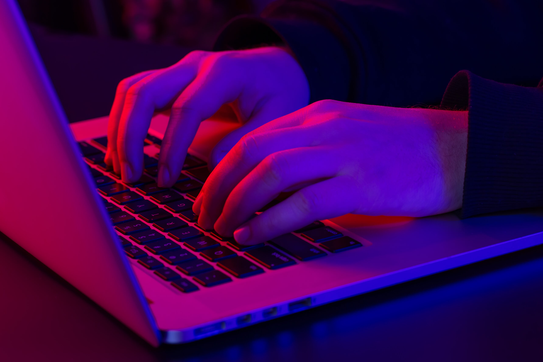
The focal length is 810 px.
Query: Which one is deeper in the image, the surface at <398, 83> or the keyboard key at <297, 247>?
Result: the surface at <398, 83>
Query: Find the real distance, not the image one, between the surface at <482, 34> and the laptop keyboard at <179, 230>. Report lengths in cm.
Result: 38.2 centimeters
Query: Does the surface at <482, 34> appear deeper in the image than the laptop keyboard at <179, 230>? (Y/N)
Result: Y
